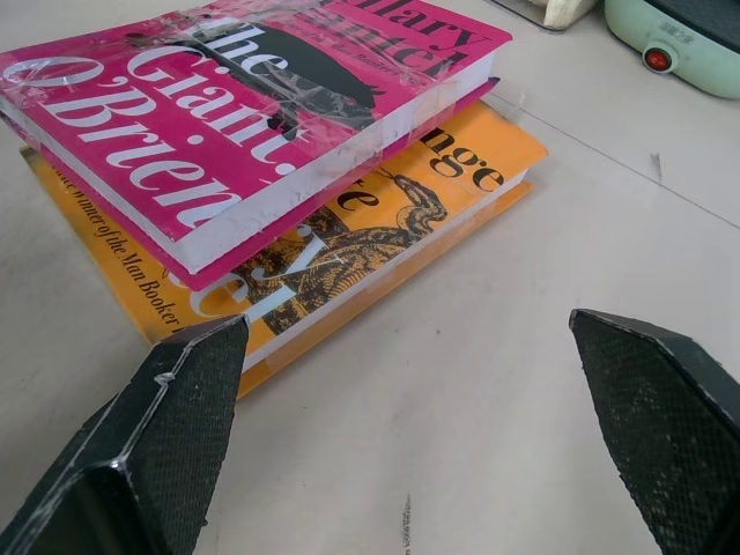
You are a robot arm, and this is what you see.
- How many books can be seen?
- Two books
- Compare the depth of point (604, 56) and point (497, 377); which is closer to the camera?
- Point (497, 377)
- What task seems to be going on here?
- The gripper seems to be stacking or picking up books on a pale surface.
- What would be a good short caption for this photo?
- Gripper facing stacked books
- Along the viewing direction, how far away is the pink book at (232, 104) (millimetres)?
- Approximately 208 mm
